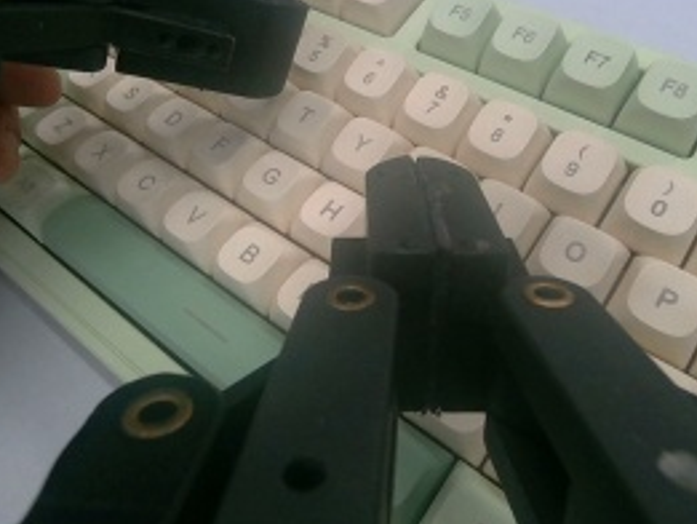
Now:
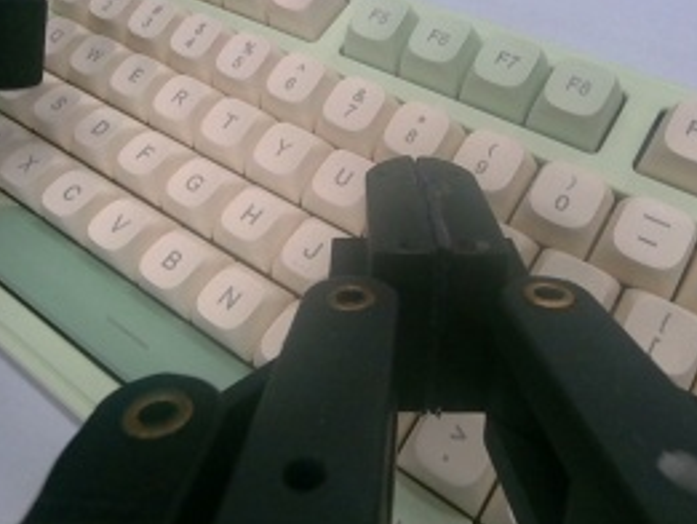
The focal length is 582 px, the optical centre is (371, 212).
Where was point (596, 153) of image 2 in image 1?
[689, 158]
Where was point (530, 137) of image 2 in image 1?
[619, 140]
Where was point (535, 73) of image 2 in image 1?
[627, 74]
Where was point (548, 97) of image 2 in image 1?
[641, 99]
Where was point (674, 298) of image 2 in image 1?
out of view
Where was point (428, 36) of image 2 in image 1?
[513, 33]
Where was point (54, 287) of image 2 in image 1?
[130, 276]
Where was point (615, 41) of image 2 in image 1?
[692, 45]
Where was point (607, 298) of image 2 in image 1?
out of view
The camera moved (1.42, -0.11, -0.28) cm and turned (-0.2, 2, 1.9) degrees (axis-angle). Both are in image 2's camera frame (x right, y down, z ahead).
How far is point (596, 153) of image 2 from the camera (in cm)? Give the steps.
Match in image 1: (689, 158)
Lens distortion: small
With the camera's turn undone = (689, 158) rotated by (0.2, -2, -1.9) degrees = (661, 147)
Disparity in x = 661 - 596 = 65 px
Pixels from centre = 661 - 371 = 290 px
Depth = (focal length · move right - pixels from centre · move ahead) / disparity = (582 · 1.42 - 290 · (-0.28)) / 65 = (826.44 - (-81.2)) / 65 = 907.64 / 65 = 14.0 cm
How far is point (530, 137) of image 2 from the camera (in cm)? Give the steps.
Match in image 1: (619, 140)
Lens distortion: small
With the camera's turn undone = (619, 140) rotated by (0.2, -2, -1.9) degrees = (593, 131)
Disparity in x = 593 - 530 = 63 px
Pixels from centre = 593 - 371 = 222 px
Depth = (focal length · move right - pixels from centre · move ahead) / disparity = (582 · 1.42 - 222 · (-0.28)) / 63 = (826.44 - (-62.16)) / 63 = 888.6 / 63 = 14.1 cm
